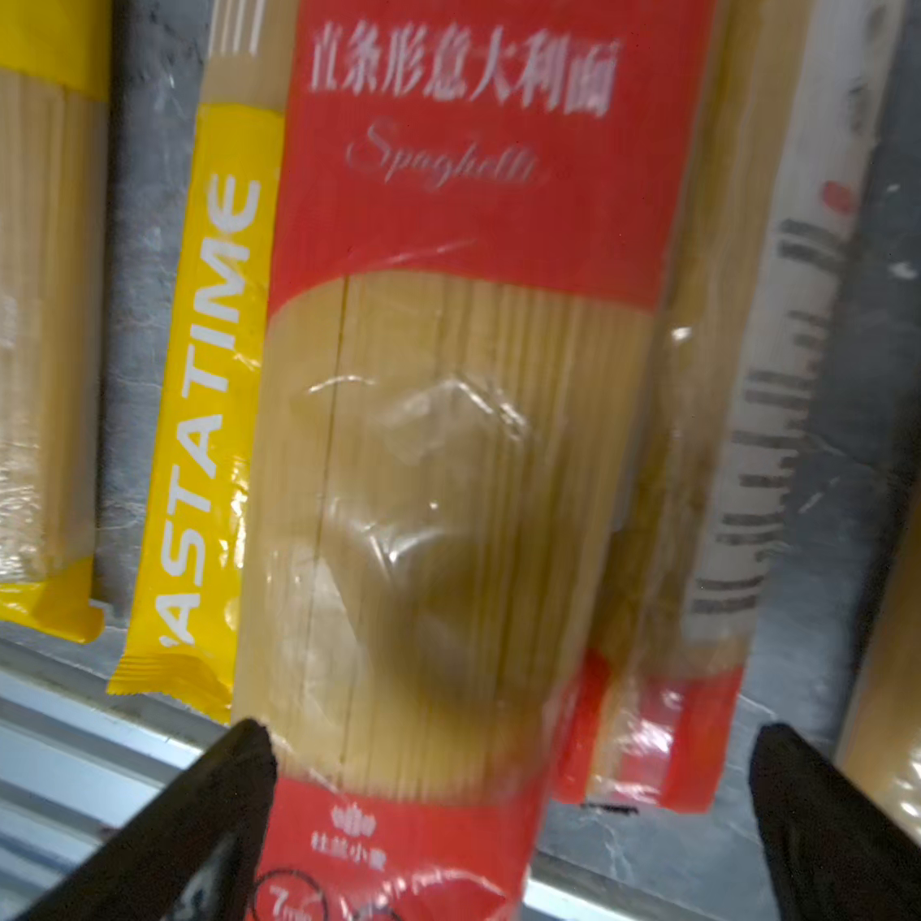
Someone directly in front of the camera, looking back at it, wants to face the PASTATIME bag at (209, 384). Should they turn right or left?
right
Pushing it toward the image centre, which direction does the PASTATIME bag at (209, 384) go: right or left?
right
